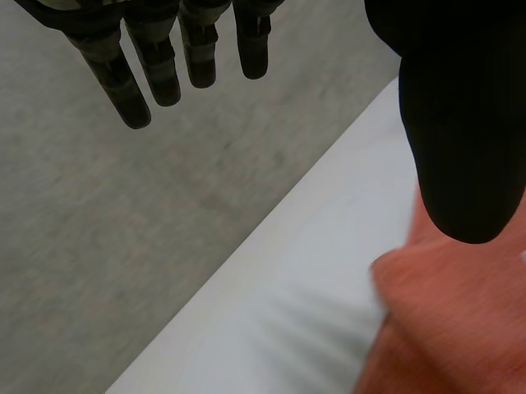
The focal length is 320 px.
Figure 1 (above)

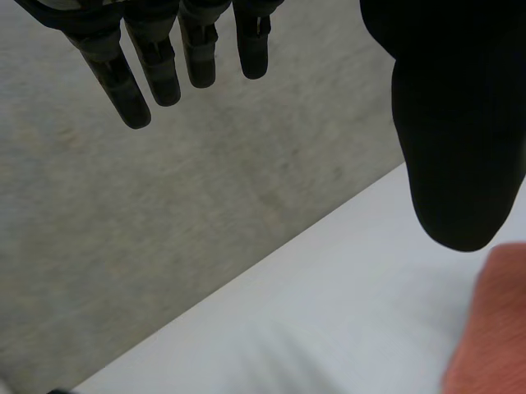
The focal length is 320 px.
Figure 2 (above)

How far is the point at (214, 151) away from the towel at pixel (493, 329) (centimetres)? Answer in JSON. {"value_cm": 55.0}
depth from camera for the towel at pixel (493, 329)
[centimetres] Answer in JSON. {"value_cm": 23.6}
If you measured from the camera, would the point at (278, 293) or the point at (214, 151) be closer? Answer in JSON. {"value": "point at (278, 293)"}
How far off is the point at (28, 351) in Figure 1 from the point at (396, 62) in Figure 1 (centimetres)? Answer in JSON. {"value_cm": 102.9}
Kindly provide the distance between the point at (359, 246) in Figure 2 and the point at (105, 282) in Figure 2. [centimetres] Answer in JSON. {"value_cm": 48.0}
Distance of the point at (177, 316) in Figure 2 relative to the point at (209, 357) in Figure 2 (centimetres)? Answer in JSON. {"value_cm": 23.1}
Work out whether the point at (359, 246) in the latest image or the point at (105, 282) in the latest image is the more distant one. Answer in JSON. {"value": "point at (105, 282) in the latest image"}
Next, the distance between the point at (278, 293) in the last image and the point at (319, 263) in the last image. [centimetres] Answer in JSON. {"value_cm": 8.6}
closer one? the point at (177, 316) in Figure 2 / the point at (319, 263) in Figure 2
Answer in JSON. {"value": "point at (319, 263) in Figure 2"}
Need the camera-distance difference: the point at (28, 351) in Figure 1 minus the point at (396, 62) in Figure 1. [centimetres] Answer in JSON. {"value_cm": -36.4}
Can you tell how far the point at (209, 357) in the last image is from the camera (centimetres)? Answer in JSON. {"value_cm": 45.5}
